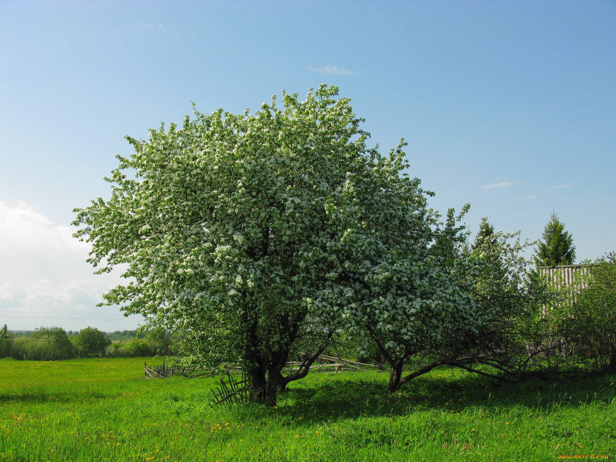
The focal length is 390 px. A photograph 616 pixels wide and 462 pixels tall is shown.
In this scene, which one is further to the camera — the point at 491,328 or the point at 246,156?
the point at 491,328

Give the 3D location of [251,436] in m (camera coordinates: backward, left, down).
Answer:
(-11.52, 1.65, 6.05)

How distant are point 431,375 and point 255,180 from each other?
1722 centimetres

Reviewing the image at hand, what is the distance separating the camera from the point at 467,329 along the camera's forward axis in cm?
1574

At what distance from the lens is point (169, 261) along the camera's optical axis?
12.8 meters

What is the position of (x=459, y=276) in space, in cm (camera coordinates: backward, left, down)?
(-1473, -573, 172)

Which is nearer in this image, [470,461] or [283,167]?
[470,461]

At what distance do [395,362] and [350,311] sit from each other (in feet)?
19.4

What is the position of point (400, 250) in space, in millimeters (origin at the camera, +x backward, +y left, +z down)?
(-14648, -3471, 729)

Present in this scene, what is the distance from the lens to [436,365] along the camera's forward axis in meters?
16.4

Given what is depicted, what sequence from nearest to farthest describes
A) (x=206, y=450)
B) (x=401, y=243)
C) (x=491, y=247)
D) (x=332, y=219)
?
(x=206, y=450) → (x=332, y=219) → (x=401, y=243) → (x=491, y=247)

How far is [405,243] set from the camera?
15844 mm

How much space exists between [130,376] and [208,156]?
3847cm

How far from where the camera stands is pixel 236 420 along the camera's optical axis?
1354 centimetres

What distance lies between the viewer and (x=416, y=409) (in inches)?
491

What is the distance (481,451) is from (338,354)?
11.2m

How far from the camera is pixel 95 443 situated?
1133cm

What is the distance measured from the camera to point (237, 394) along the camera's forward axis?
16328 mm

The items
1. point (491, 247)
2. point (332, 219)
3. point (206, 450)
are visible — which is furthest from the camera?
point (491, 247)

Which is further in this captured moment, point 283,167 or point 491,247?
point 491,247

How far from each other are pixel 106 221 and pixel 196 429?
8.81 metres

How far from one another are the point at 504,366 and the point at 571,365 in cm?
266

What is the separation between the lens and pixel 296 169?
47.7 feet
